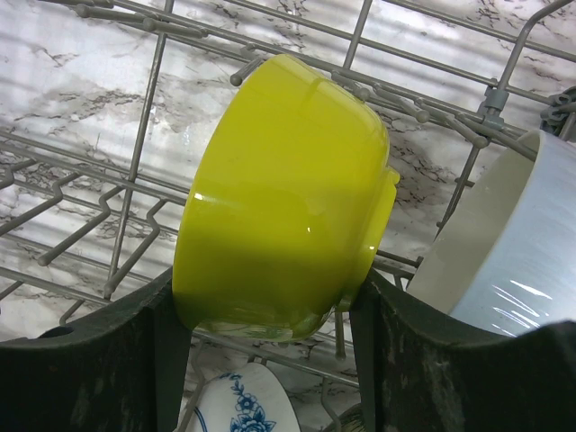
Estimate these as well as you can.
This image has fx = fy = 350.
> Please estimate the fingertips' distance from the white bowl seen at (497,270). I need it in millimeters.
~82 mm
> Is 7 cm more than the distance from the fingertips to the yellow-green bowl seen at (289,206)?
yes
